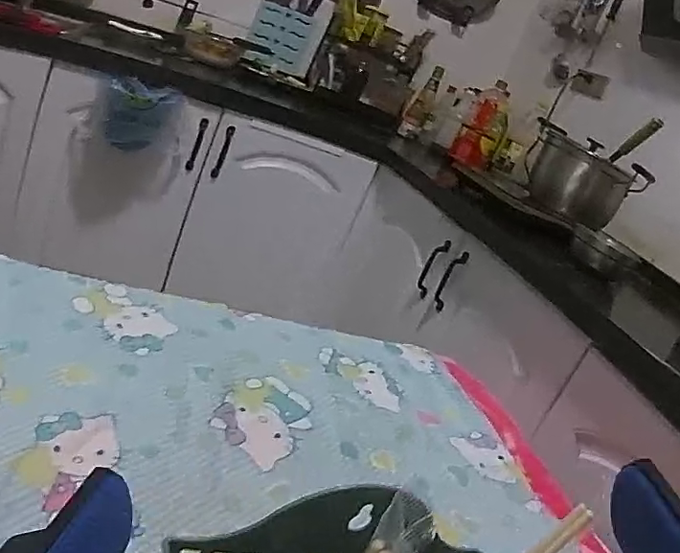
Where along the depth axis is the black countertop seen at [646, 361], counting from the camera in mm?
657 millimeters

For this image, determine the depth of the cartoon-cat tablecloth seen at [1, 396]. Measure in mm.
409 millimeters

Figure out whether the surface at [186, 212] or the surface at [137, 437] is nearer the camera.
The surface at [137, 437]

